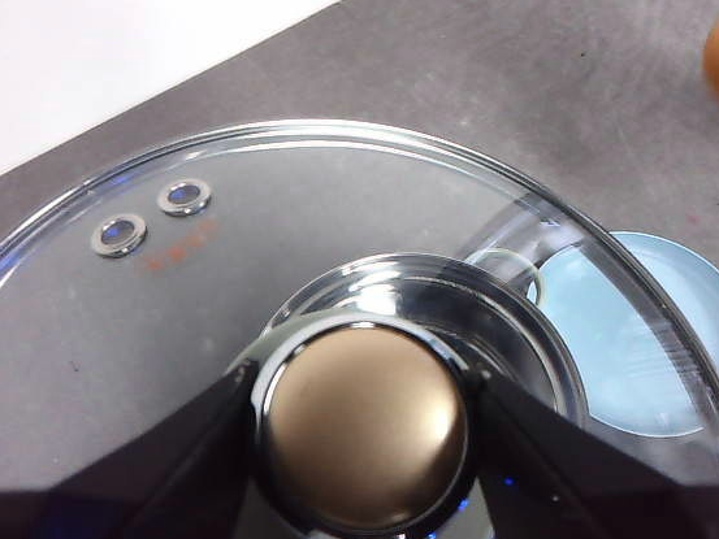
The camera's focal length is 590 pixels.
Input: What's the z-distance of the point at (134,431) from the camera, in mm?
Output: 165 millimeters.
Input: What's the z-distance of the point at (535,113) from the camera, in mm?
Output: 717 millimeters.
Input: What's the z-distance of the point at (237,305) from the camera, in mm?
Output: 179 millimeters.
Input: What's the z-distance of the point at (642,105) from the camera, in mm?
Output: 710 millimeters.
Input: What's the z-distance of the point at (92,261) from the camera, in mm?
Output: 179 millimeters.
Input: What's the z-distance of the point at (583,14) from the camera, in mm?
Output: 799 millimeters.
